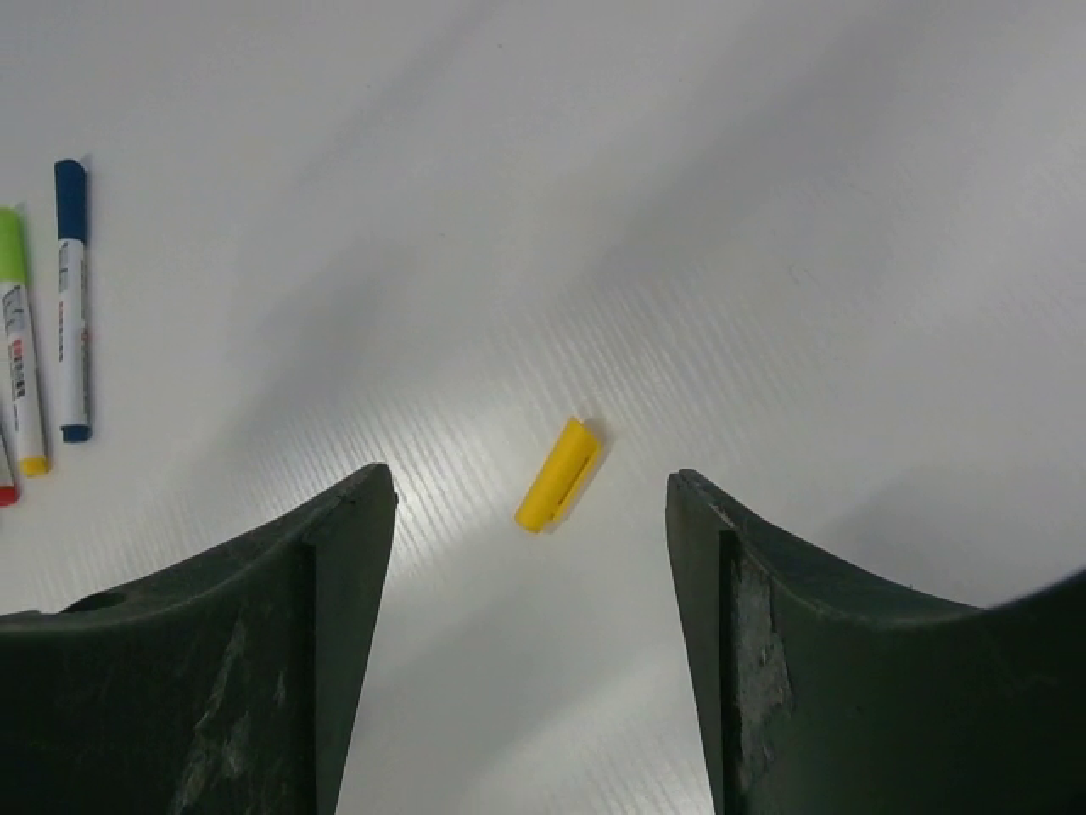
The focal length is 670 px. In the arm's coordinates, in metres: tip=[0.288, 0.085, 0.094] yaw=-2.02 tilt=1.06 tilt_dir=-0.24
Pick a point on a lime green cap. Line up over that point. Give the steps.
Lime green cap: pixel (12, 258)
Going straight down, the gripper lands at: (631, 484)
Offset right in the image ≈ -0.316 m
Offset up in the image ≈ 0.112 m
Image right, in the arm's axes = (cos(yaw), sin(yaw)) = (cos(-2.02), sin(-2.02)) = (-0.434, -0.901)
Image up, in the arm's axes = (-sin(yaw), cos(yaw)) = (0.901, -0.434)
Move = offset right × image right + offset up × image up = -0.316 × (-0.434, -0.901) + 0.112 × (0.901, -0.434) = (0.238, 0.236) m
New position = tip + move = (0.288, 0.085) + (0.238, 0.236) = (0.526, 0.321) m
Distance to move = √(0.238² + 0.236²) = 0.335 m
Already lined up (within 0.02 m)? 0.335 ≥ 0.02, so no
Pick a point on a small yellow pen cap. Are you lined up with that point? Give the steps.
Small yellow pen cap: pixel (574, 454)
Going straight down, the gripper lands at: (631, 484)
Offset right in the image ≈ -0.018 m
Offset up in the image ≈ 0.010 m
Image right, in the arm's axes = (cos(yaw), sin(yaw)) = (cos(-2.02), sin(-2.02)) = (-0.434, -0.901)
Image up, in the arm's axes = (-sin(yaw), cos(yaw)) = (0.901, -0.434)
Move = offset right × image right + offset up × image up = -0.018 × (-0.434, -0.901) + 0.010 × (0.901, -0.434) = (0.017, 0.012) m
New position = tip + move = (0.288, 0.085) + (0.017, 0.012) = (0.305, 0.097) m
Distance to move = √(0.017² + 0.012²) = 0.021 m
Lined up (within 0.02 m)? 0.021 ≥ 0.02, so no
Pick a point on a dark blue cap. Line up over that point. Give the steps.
Dark blue cap: pixel (70, 170)
Going straight down, the gripper lands at: (631, 484)
Offset right in the image ≈ -0.279 m
Offset up in the image ≈ 0.153 m
Image right, in the arm's axes = (cos(yaw), sin(yaw)) = (cos(-2.02), sin(-2.02)) = (-0.434, -0.901)
Image up, in the arm's axes = (-sin(yaw), cos(yaw)) = (0.901, -0.434)
Move = offset right × image right + offset up × image up = -0.279 × (-0.434, -0.901) + 0.153 × (0.901, -0.434) = (0.259, 0.185) m
New position = tip + move = (0.288, 0.085) + (0.259, 0.185) = (0.547, 0.270) m
Distance to move = √(0.259² + 0.185²) = 0.318 m
Already lined up (within 0.02 m)? 0.318 ≥ 0.02, so no
